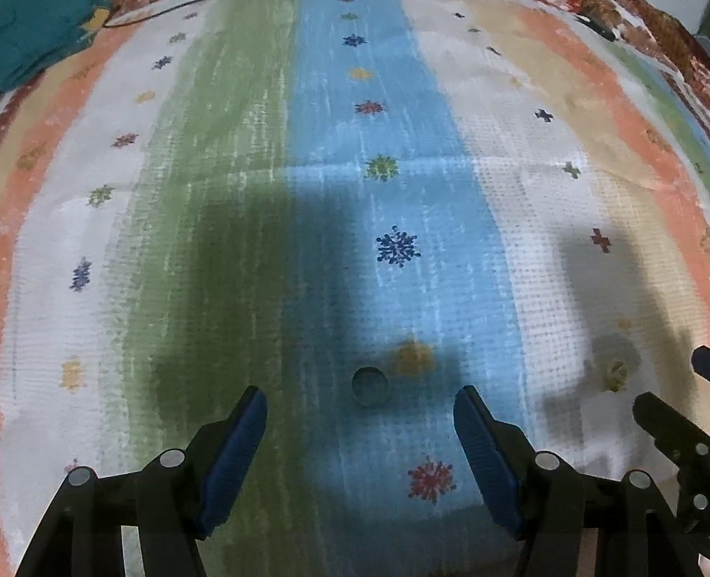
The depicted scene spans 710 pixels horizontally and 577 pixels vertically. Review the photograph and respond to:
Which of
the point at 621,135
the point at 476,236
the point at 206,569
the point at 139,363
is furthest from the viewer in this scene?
the point at 621,135

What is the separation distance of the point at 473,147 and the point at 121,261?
0.764ft

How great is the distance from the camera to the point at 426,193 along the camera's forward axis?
0.194 meters

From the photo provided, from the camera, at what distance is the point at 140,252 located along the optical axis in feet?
0.553

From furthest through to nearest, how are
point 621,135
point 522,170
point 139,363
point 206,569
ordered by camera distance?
point 621,135 > point 522,170 > point 139,363 > point 206,569

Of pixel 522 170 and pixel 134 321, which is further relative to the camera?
pixel 522 170

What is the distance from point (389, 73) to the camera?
0.241 meters

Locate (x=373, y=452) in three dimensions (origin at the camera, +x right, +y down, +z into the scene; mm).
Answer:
(8, 73, 140)

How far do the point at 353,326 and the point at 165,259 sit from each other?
0.109 meters

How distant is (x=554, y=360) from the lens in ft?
0.521

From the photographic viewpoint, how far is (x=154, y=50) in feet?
0.852

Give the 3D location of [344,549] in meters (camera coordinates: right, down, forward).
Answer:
(-0.005, 0.114, 0.120)

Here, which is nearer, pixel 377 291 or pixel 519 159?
pixel 377 291

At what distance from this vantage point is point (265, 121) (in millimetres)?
214

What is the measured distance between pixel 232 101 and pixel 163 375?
199 mm

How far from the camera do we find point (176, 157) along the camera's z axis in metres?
0.198

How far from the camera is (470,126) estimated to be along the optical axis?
0.218 meters

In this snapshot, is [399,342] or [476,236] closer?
[399,342]

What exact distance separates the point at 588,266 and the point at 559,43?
0.378m

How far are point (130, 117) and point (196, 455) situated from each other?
0.273m

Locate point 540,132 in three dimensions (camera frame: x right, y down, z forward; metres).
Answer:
(0.145, -0.125, 0.223)

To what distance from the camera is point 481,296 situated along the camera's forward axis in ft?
0.560

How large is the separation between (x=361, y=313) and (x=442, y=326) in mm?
40
